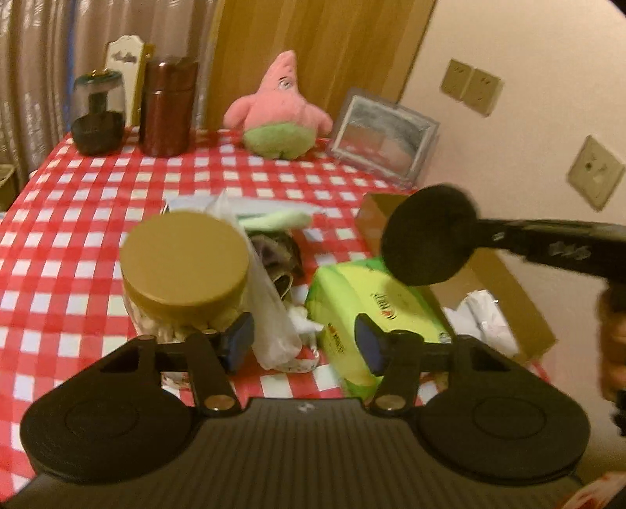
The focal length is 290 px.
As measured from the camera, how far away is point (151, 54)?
74.7 centimetres

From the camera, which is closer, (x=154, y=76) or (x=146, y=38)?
(x=154, y=76)

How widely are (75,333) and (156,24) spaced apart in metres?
1.428

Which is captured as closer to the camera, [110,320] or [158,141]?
[110,320]

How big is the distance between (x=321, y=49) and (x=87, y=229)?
603 mm

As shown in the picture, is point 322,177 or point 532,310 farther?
point 322,177

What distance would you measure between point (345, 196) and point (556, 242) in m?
0.460

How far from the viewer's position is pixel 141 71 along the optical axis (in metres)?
0.775

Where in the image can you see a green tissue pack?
(372, 313)

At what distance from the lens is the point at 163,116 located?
45.3 centimetres

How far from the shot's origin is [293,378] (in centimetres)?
26.7

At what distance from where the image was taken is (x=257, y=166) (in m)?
0.545

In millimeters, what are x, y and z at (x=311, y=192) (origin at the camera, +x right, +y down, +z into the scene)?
(11, -102, 527)

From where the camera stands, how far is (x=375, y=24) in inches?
21.08

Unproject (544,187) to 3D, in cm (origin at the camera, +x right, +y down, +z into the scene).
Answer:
(39.5, -10.0, 35.5)

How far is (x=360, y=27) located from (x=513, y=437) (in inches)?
29.81

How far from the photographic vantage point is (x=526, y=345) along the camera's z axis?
0.345 metres

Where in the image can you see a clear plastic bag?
(273, 313)

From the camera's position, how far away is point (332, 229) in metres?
0.461
